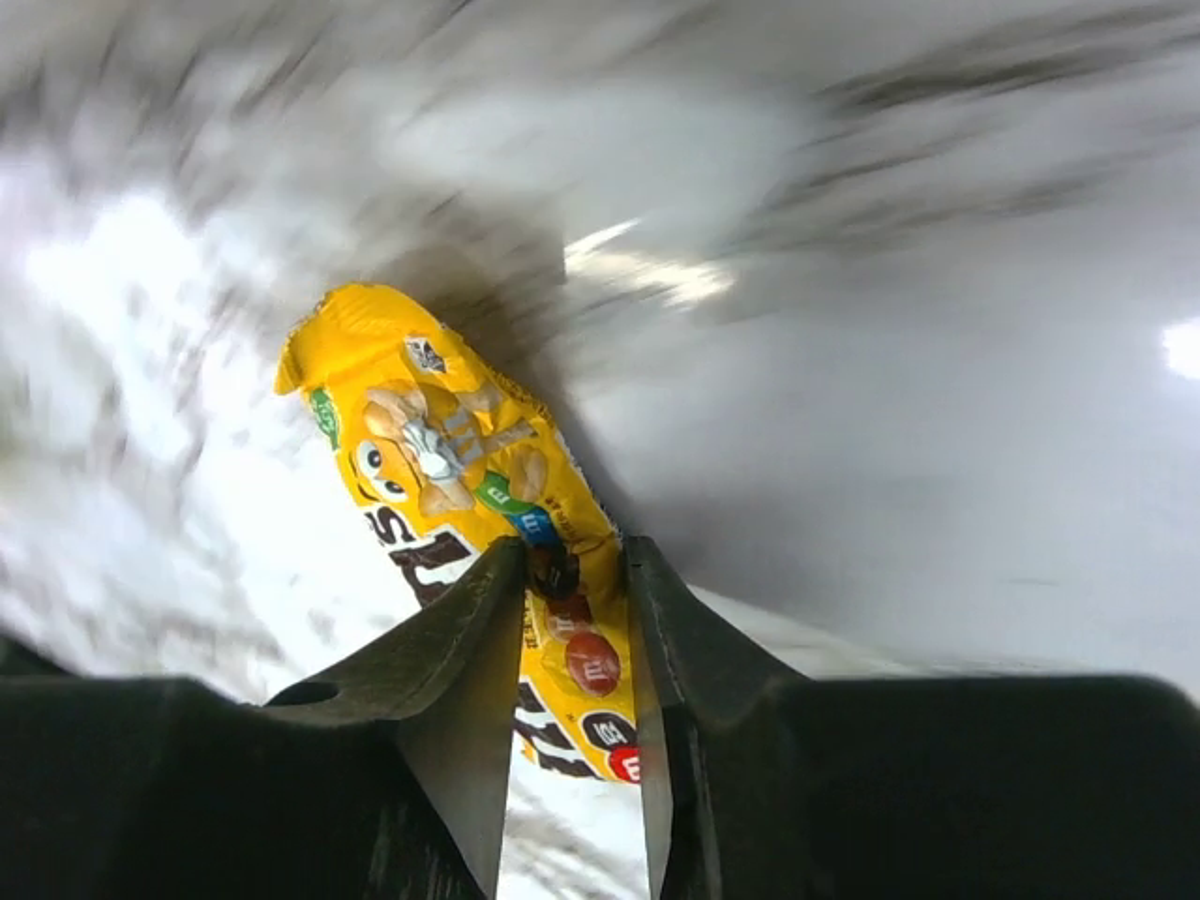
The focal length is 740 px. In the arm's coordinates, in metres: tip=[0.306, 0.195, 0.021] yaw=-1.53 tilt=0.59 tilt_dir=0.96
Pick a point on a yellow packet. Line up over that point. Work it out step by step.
Yellow packet: at (456, 460)
Where the gripper would land: (575, 551)
Error right in the image ≈ -0.018 m
Error up in the image ≈ 0.023 m
Image right, in the arm's axes = (cos(yaw), sin(yaw)) = (cos(-1.53), sin(-1.53)) = (0.041, -0.999)
Image up, in the arm's axes = (-sin(yaw), cos(yaw)) = (0.999, 0.041)
Move = error right × image right + error up × image up = -0.018 × (0.041, -0.999) + 0.023 × (0.999, 0.041) = (0.022, 0.019) m
Goal = tip + move = (0.306, 0.195) + (0.022, 0.019) = (0.328, 0.214) m
Length of the move = √(0.022² + 0.019²) = 0.029 m
Lined up before moving (within 0.02 m)? 0.029 ≥ 0.02, so no
